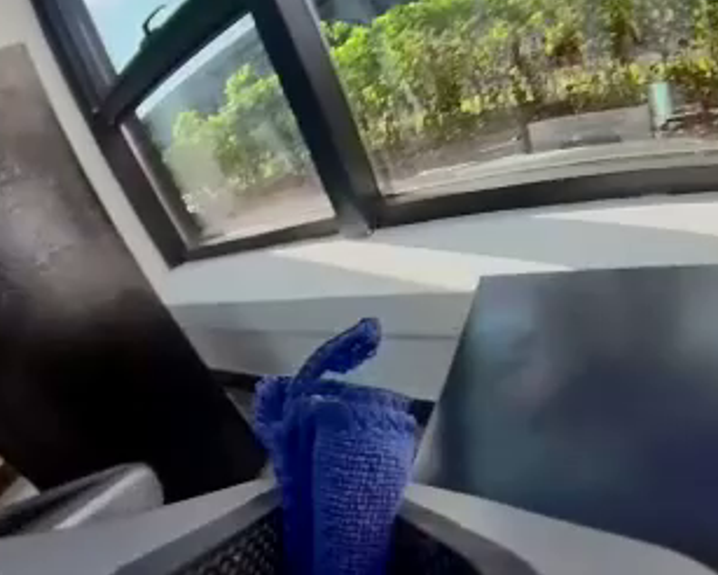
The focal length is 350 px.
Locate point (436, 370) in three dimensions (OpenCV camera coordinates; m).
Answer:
(0.148, 0.157, 0.658)

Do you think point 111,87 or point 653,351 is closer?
point 653,351

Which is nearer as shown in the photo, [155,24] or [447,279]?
[447,279]

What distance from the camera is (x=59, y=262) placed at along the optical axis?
0.464 m

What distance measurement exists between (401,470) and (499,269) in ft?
1.679

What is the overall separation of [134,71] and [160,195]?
50.9 centimetres

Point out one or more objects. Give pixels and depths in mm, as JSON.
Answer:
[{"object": "cloth", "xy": [337, 475], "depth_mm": 73}]

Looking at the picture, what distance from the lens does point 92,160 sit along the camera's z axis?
1.083 m

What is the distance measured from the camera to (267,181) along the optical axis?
103.9 cm

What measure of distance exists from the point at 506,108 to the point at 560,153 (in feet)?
0.479

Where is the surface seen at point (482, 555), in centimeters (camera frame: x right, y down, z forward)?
(2.7, 5.5, 6.1)

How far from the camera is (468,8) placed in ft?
1.953

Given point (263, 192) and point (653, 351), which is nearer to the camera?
point (653, 351)

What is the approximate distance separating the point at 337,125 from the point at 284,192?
1.105ft

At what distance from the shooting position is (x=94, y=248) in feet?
1.688

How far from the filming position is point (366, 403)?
8.0 cm

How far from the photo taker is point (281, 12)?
616 mm

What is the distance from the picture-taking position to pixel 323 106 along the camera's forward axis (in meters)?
0.720
